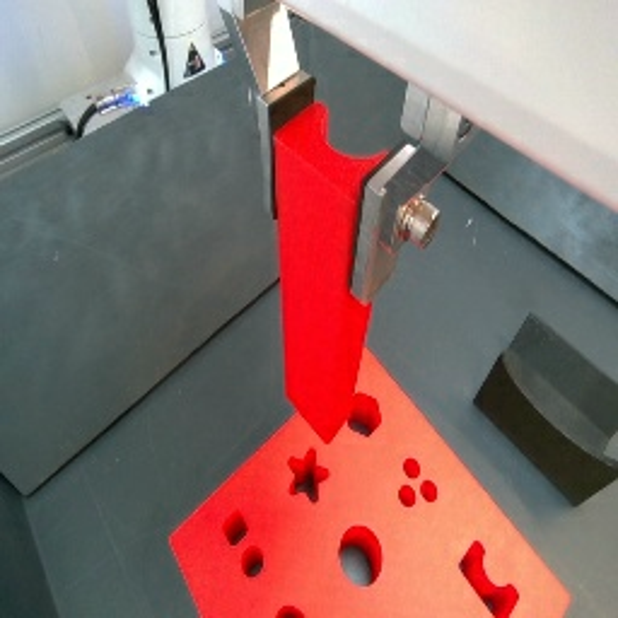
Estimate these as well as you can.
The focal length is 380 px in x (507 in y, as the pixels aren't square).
depth at the floor near 426,329 (centimeters): 46.6
depth at pixel 399,269 (centimeters): 51.3
depth at pixel 158,230 (centimeters): 41.2
depth at pixel 609,423 (centimeters): 39.3
depth at pixel 370,90 (centimeters): 53.8
depth at pixel 450,271 (centimeters): 51.2
